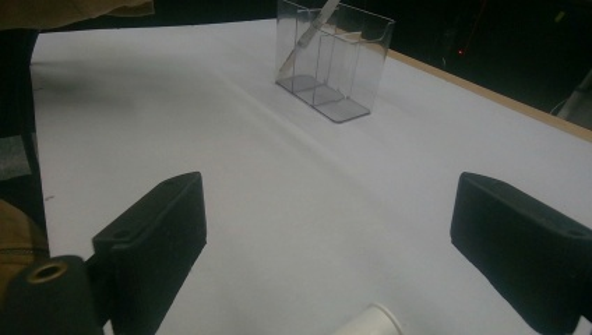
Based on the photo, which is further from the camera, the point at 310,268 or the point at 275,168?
the point at 275,168

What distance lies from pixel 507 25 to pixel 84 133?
6.428 feet

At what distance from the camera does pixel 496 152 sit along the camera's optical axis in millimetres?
316

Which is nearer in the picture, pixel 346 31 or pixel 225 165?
pixel 225 165

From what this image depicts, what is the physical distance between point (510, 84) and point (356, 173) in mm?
1784

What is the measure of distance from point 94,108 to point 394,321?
0.33 metres

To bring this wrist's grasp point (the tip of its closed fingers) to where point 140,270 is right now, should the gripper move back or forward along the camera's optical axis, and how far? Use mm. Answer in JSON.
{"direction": "back", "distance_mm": 51}

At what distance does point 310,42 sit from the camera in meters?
0.31

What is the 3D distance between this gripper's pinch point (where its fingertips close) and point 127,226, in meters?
0.07

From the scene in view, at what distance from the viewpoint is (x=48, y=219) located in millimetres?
195

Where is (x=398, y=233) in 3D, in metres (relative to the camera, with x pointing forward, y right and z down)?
(0.215, 0.073, 0.047)

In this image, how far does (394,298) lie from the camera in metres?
0.17

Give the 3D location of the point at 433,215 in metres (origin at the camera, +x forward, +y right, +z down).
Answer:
(0.233, 0.106, 0.037)

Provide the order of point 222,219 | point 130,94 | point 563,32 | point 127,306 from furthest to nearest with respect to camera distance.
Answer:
point 563,32, point 130,94, point 222,219, point 127,306

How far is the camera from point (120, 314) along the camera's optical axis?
62 mm

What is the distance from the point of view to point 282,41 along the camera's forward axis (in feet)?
1.16

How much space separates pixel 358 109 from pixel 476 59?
1.83m

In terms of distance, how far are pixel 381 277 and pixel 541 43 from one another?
179.0 centimetres

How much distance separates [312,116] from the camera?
1.108 ft

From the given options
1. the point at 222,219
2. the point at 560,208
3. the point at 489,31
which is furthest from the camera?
the point at 489,31

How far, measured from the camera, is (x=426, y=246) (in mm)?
208

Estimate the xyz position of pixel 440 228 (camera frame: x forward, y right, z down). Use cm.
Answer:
(22.2, 10.7, 4.5)

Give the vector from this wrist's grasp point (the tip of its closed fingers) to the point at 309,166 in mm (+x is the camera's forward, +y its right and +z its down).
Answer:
(154, 3, -7)

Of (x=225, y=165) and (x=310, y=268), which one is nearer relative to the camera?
(x=310, y=268)

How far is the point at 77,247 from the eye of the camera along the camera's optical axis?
7.13 inches

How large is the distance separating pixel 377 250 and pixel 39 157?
0.885 feet

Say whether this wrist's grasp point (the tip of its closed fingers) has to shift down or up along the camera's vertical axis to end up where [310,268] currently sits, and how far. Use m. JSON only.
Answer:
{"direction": "down", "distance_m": 0.056}
